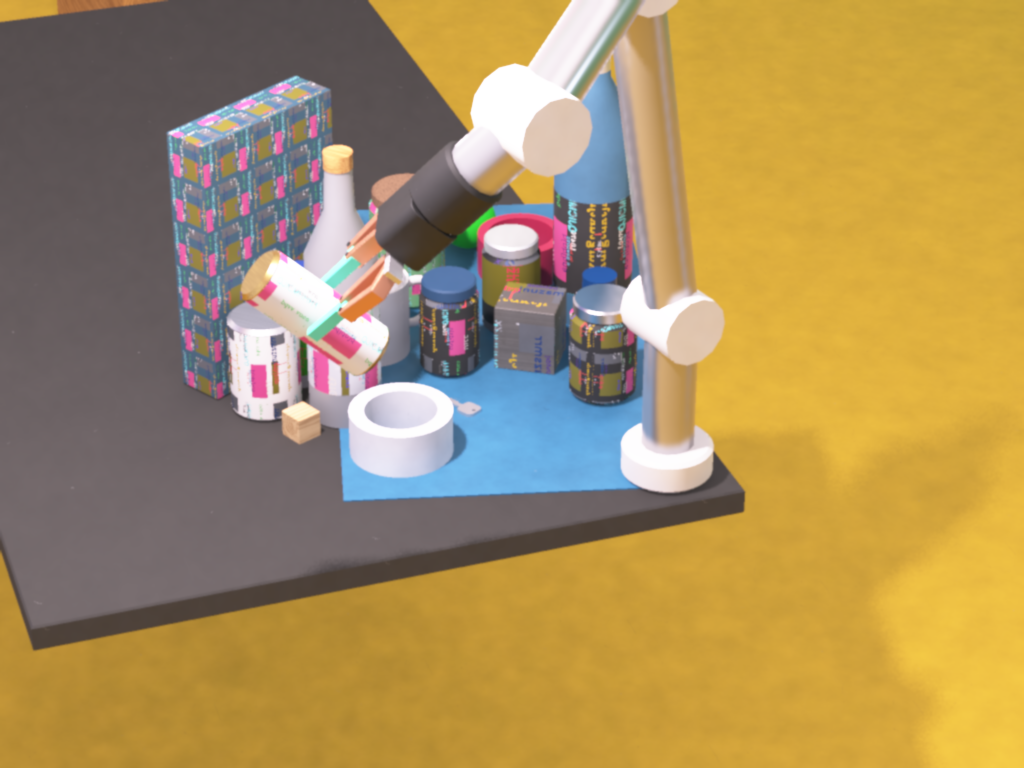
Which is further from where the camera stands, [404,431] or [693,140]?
[693,140]

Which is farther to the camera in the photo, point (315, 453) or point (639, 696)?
point (639, 696)

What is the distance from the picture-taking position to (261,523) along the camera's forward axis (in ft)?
8.81

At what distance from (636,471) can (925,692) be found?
1.04m

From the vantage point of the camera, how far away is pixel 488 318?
2.99m

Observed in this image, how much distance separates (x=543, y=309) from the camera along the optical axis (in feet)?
9.51

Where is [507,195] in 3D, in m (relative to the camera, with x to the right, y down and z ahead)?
(-0.005, -0.229, 3.297)

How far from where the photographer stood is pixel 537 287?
2.94 metres

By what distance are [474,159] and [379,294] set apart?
0.483 feet

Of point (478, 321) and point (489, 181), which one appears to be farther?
point (478, 321)

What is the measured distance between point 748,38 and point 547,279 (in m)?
2.49

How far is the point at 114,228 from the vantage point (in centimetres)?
322.1

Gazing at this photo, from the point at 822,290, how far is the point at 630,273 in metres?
1.61

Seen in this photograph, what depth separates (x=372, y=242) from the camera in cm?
240.4

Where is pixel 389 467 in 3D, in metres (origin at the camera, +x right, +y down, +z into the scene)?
(-0.124, 0.084, 2.749)

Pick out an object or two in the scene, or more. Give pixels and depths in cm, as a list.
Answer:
- can (307,306): 239.3 cm

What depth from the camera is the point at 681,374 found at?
8.790ft

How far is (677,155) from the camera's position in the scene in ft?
8.36
